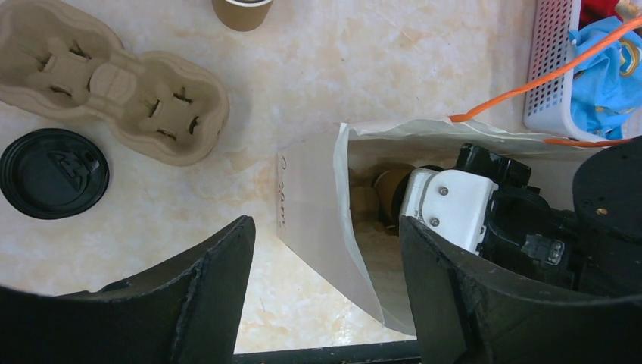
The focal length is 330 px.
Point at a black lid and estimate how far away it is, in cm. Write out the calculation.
Pixel: (54, 170)
Edges: (54, 129), (54, 218)
Size in pixels = 218 - 129 = 89 px
Physical size ≈ 9.4 cm
Depth = focal length × physical size / size in pixels = 330 × 9.4 / 89 = 34.9 cm
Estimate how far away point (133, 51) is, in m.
0.385
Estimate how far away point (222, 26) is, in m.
0.417
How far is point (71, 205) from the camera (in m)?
0.345
